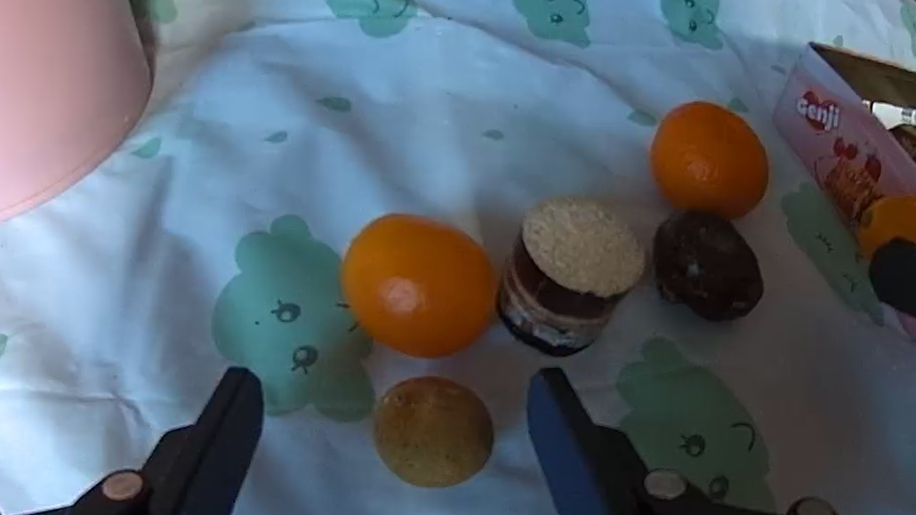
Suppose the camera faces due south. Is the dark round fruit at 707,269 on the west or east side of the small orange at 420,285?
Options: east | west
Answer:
west
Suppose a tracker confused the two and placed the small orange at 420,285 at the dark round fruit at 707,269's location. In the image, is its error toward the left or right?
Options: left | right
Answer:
right
